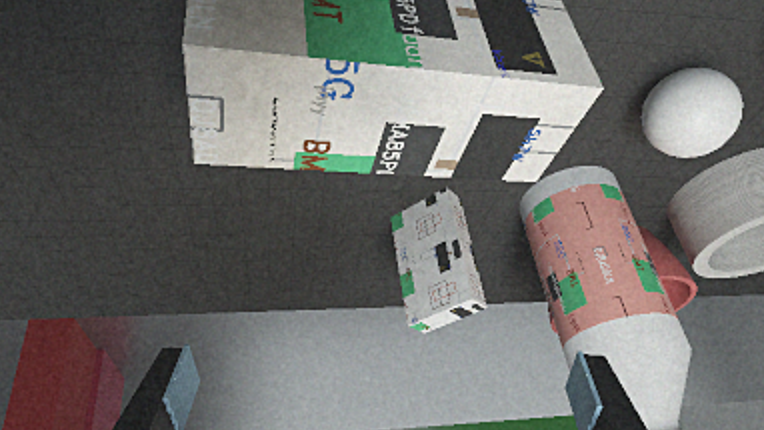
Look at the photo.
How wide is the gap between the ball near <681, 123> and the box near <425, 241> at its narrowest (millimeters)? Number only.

116

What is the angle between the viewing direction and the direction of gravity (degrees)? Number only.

55

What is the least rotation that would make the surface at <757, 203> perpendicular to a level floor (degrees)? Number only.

0

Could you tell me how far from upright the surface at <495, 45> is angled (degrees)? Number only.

0

